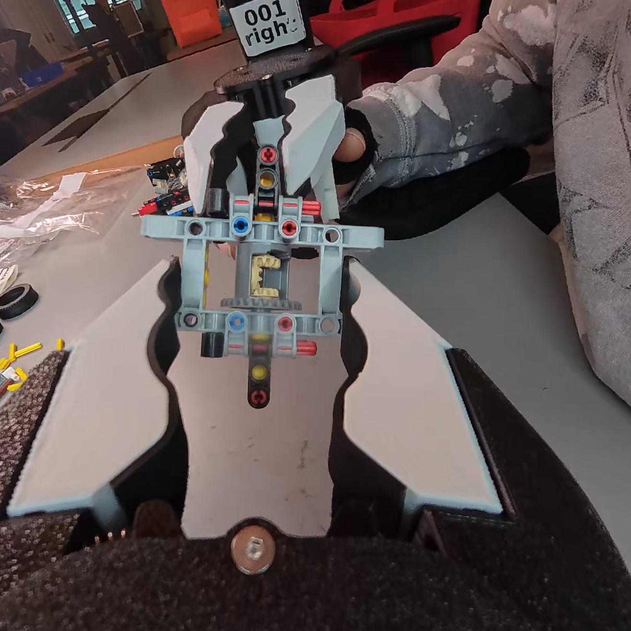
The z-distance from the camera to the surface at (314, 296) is 11.4 in.
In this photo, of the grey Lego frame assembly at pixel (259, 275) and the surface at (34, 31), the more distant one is the surface at (34, 31).
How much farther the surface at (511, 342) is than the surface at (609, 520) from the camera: 2.7 in.
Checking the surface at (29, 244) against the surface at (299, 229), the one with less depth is the surface at (299, 229).
